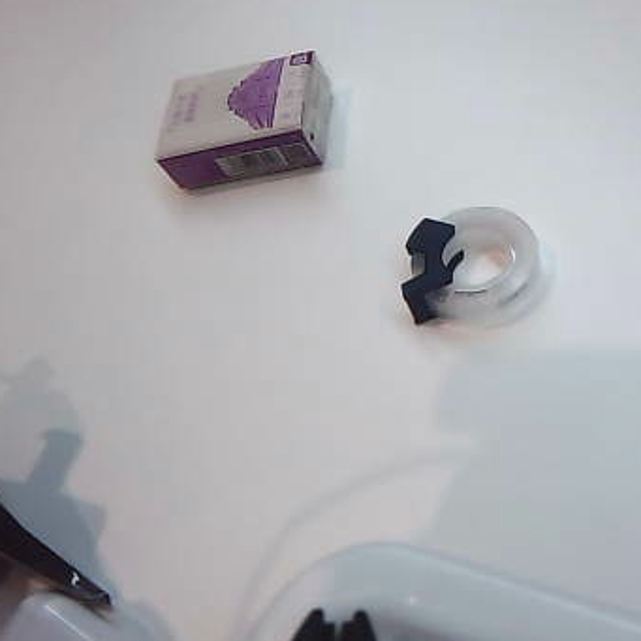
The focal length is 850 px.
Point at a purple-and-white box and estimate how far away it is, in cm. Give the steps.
Position in the image: (245, 123)
Endpoints: (158, 140), (329, 105)
Size in the image = sqrt((329 - 158)**2 + (140 - 105)**2) = 175 px
True size ~ 8.2 cm
Depth = focal length * true size / size in the image = 850 * 8.2 / 175 = 39.8 cm
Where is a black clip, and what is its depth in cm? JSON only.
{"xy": [427, 267], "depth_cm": 32.3}
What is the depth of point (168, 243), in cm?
40.3
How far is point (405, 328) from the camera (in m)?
0.332
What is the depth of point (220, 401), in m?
0.340
